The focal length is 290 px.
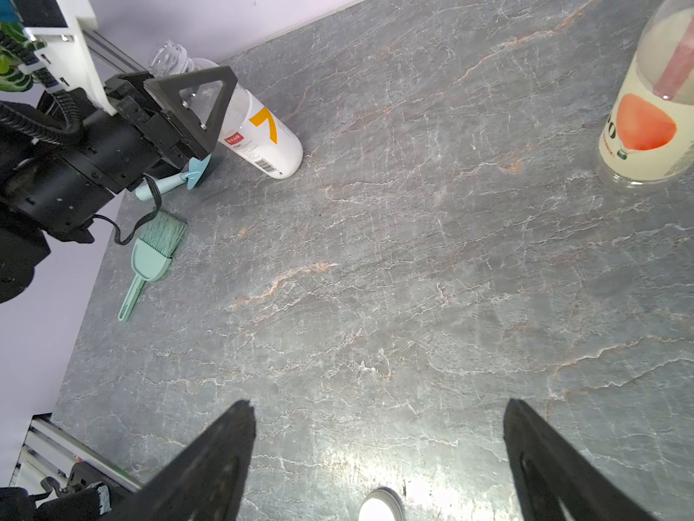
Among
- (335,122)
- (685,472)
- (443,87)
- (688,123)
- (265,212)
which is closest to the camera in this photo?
(688,123)

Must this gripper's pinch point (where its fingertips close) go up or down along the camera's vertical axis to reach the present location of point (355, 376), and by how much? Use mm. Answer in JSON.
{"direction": "down", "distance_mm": 67}

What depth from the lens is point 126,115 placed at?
27.3cm

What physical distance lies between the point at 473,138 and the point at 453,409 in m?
0.260

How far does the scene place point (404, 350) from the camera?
0.965ft

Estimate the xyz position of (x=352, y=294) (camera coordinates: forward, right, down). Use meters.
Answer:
(0.340, 0.009, 0.036)

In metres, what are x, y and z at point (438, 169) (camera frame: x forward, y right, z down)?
(0.321, 0.106, -0.097)

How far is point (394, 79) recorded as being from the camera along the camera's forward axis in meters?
0.386

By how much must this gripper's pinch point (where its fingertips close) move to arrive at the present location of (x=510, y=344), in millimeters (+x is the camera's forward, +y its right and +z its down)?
(151, 135, 21)

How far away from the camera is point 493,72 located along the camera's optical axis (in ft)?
1.028

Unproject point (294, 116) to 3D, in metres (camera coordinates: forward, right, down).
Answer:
(0.471, -0.080, -0.214)

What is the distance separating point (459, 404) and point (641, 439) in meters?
0.127

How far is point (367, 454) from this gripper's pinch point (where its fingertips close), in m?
0.233

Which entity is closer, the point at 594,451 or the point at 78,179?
the point at 594,451

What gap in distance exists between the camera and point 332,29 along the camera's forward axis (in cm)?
47.9

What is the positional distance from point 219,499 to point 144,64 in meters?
0.913

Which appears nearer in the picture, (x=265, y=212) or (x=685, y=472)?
(x=685, y=472)

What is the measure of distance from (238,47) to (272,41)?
10.1cm

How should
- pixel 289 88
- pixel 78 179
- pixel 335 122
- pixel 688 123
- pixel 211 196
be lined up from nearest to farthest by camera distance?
1. pixel 688 123
2. pixel 78 179
3. pixel 335 122
4. pixel 289 88
5. pixel 211 196

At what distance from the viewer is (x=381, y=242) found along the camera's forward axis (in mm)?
336

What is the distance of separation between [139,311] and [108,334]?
92 millimetres

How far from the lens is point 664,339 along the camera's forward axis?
0.638 feet

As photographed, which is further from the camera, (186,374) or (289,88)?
(289,88)

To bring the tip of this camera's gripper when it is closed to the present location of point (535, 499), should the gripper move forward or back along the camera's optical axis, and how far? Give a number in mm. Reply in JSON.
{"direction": "back", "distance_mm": 19}

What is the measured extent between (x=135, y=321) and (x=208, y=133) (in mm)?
406

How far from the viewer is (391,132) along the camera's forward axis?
0.367 meters

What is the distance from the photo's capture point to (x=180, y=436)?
42.8 centimetres
